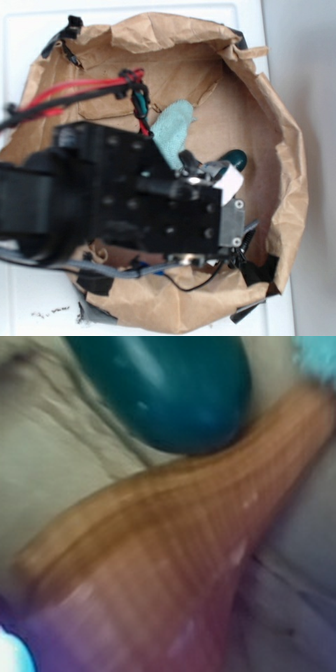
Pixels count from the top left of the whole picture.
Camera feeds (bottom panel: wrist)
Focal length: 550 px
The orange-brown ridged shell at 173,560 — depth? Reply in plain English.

Around 7.3cm.

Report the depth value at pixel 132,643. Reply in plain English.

Roughly 6.9cm.

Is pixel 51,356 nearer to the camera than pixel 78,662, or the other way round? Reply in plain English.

It's pixel 78,662.

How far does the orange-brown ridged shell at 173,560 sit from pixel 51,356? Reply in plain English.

I get 4.2cm.

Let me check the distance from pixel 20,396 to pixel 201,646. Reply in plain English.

approx 5.0cm

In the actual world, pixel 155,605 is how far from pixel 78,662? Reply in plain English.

That's roughly 1.1cm.

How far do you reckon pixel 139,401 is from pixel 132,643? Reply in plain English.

Looks like 3.3cm.

